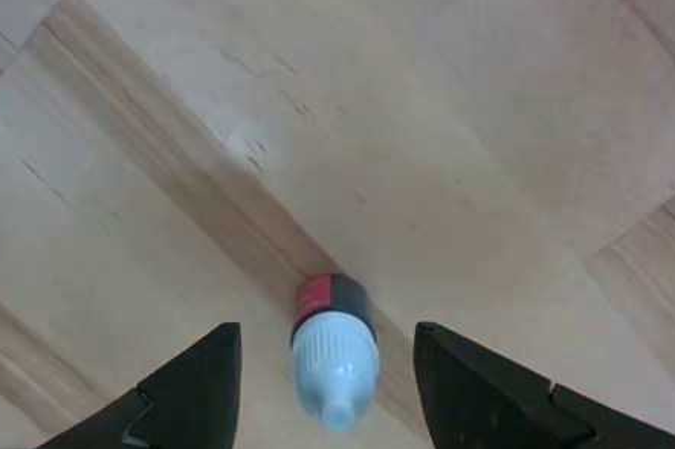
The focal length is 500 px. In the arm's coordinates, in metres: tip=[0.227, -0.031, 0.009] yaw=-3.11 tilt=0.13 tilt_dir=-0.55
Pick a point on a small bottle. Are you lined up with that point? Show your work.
Small bottle: at (335, 364)
Spot straight below the gripper: (338, 350)
Gap right in the image ≈ 0.000 m
Gap up in the image ≈ 0.006 m (measured parallel to the ground, though from here the point appears below the landing spot)
Image right, in the arm's axes = (cos(yaw), sin(yaw)) = (cos(-3.11), sin(-3.11)) = (-1.000, -0.032)
Image up, in the arm's axes = (-sin(yaw), cos(yaw)) = (0.032, -1.000)
Move = gap right × image right + gap up × image up = 0.000 × (-1.000, -0.032) + 0.006 × (0.032, -1.000) = (0.000, -0.006) m
Target = tip + move = (0.227, -0.031) + (0.000, -0.006) = (0.227, -0.037) m
Length of the move = √(0.000² + (-0.006)²) = 0.006 m
Lined up (within 0.02 m)? 0.006 < 0.02, so yes
